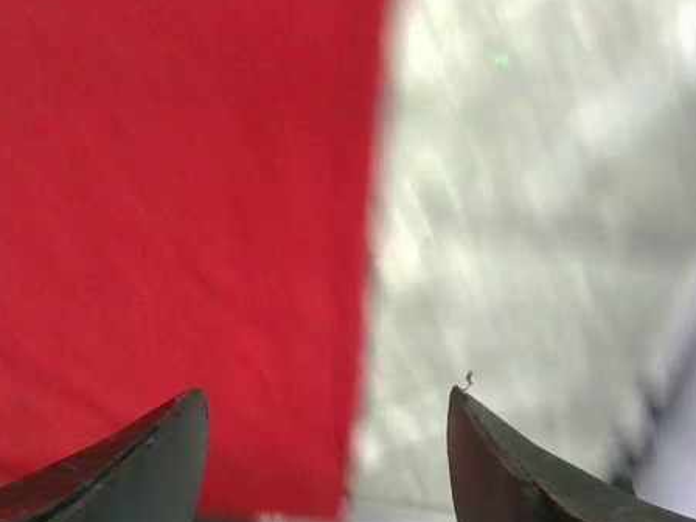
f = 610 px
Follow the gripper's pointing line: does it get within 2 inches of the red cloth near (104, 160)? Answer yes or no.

no

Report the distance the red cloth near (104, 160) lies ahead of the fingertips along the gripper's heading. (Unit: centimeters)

10 centimeters

